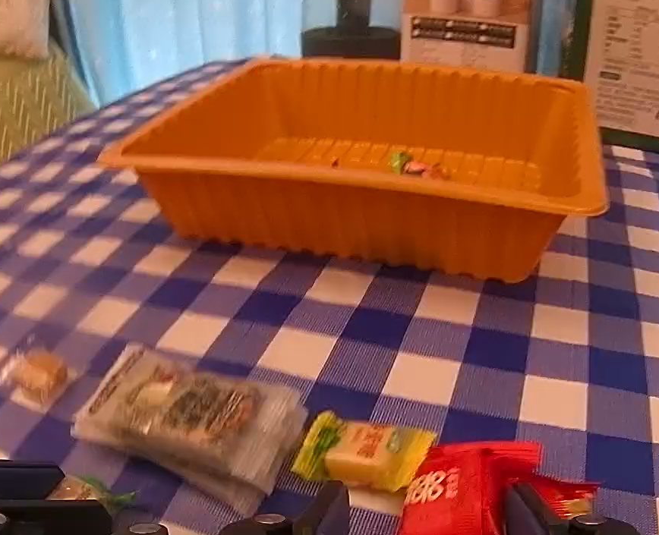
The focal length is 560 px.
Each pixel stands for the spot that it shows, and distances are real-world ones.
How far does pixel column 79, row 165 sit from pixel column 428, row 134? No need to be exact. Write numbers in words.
thirty-one centimetres
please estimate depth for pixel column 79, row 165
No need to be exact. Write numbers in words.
forty-nine centimetres
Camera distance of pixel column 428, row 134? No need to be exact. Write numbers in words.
forty-three centimetres
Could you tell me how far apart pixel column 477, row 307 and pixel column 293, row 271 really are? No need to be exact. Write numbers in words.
ten centimetres
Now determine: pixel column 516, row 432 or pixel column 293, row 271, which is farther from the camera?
pixel column 293, row 271
